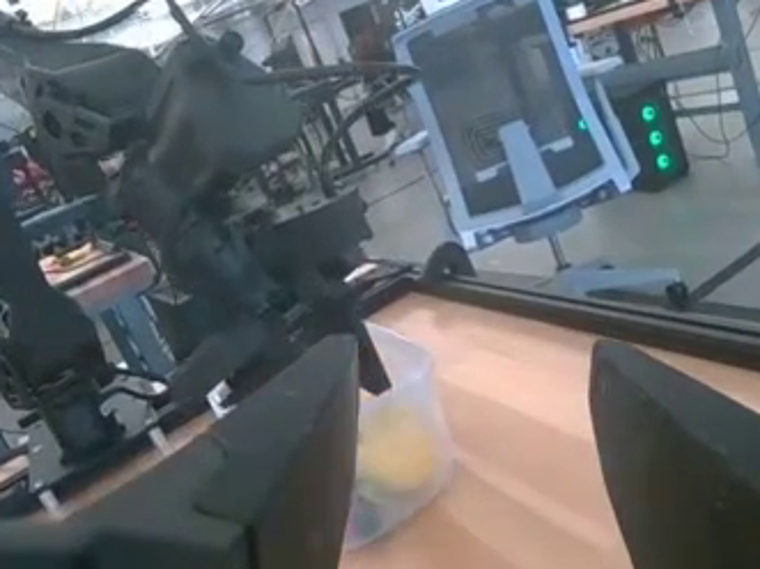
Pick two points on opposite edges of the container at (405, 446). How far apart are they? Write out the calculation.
Actual size: about 11.3 cm
Edges: (396, 527), (416, 344)
Size in pixels = sqrt((416 - 396)^2 + (527 - 344)^2) = 184 px
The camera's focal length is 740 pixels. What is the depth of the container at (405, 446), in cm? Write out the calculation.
Distance = focal length * actual size / size in pixels = 740 * 11.3 / 184 = 45.4 cm
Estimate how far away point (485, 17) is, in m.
2.38
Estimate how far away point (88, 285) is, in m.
2.04
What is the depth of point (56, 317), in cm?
67.6
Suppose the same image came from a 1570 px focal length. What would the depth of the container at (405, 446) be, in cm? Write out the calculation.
Distance = focal length * actual size / size in pixels = 1570 * 11.3 / 184 = 96.4 cm
